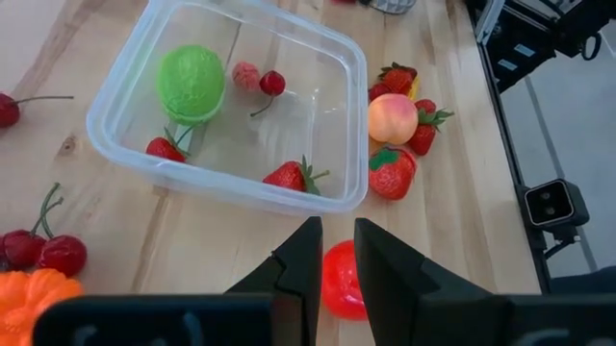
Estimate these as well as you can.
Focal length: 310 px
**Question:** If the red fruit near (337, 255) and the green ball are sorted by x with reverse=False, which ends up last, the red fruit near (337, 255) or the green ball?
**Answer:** the red fruit

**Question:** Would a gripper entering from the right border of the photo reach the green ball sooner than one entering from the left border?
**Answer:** no

